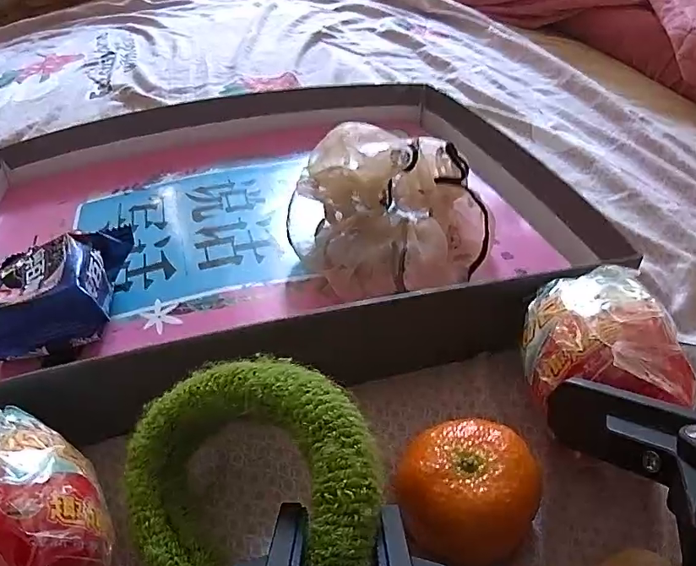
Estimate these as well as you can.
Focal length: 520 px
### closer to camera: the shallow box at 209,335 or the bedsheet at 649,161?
I'd say the shallow box.

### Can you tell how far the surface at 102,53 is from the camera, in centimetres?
The surface at 102,53 sits about 51.8 cm away.

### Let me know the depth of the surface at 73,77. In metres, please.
Around 0.461 m.

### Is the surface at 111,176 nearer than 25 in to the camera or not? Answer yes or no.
Yes.

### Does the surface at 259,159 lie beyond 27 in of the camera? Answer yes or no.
No.

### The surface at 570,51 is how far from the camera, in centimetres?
The depth is 67.8 cm.

